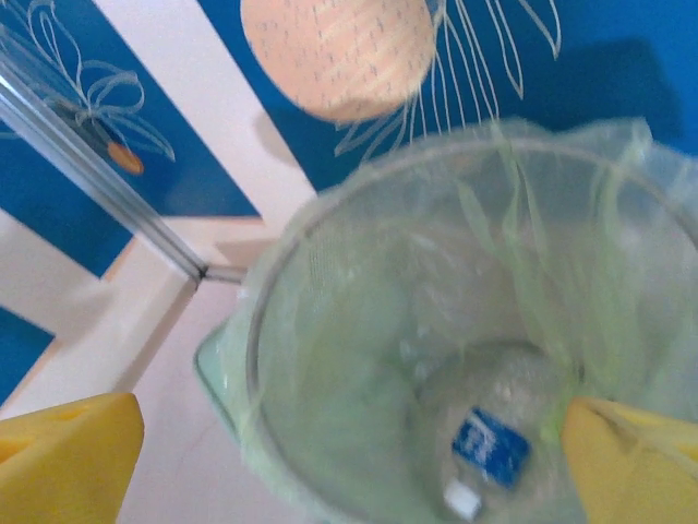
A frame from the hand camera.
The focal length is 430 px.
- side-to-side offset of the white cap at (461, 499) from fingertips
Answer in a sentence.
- The horizontal offset in the image from the tool tip to the white cap at (461, 499) is 0.104 m right.
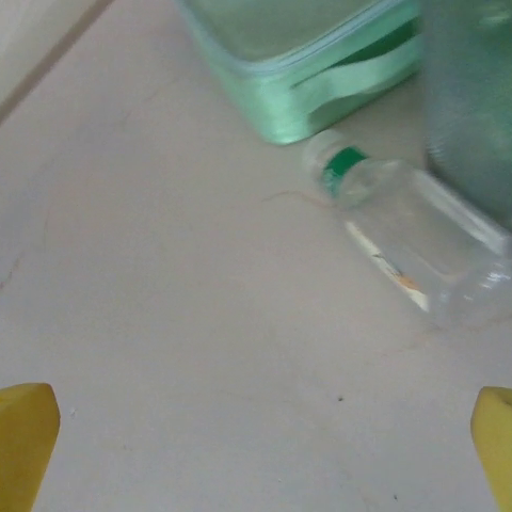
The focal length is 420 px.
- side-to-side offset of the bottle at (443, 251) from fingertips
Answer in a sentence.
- The horizontal offset in the image from the tool tip to the bottle at (443, 251) is 0.101 m right.
